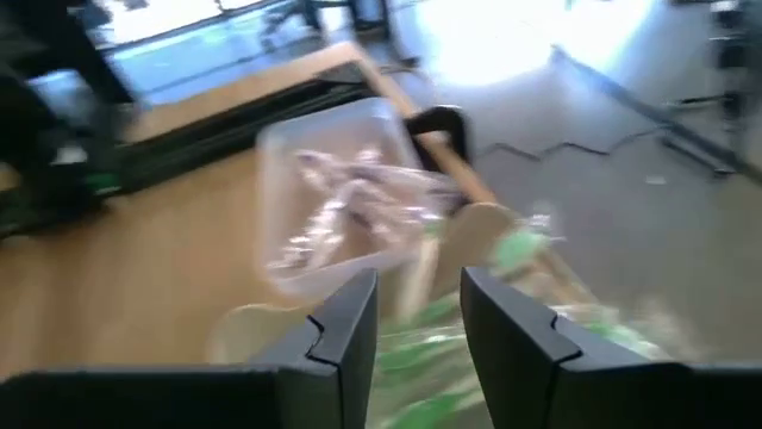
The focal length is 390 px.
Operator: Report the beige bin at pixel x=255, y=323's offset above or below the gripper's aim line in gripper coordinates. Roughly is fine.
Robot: It's 9 cm down in the gripper's frame.
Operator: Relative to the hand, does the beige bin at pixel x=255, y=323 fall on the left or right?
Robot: Easy: left.
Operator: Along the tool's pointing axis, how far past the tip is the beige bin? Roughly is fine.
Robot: 10 cm or so.
